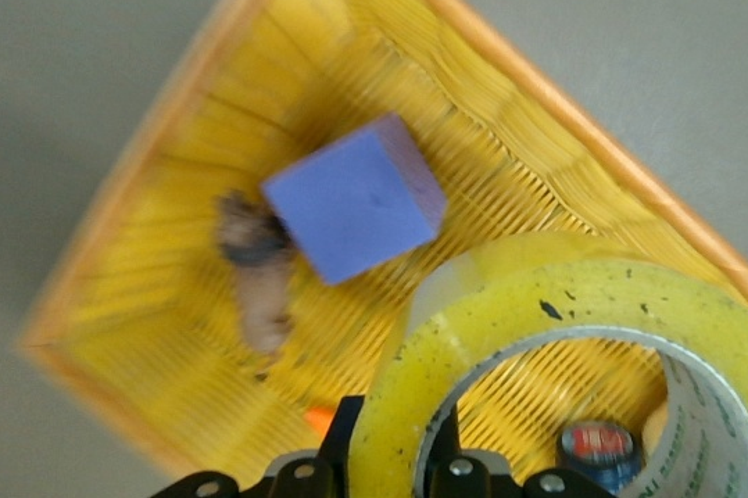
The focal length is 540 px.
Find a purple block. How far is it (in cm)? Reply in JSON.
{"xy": [361, 201], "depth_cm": 25.2}
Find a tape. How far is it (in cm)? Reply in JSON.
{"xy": [733, 479], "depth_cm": 13.2}
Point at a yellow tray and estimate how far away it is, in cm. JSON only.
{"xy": [333, 32], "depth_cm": 28.3}
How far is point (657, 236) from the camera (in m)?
0.262
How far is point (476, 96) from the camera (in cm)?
27.2
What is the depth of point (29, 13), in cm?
31.2
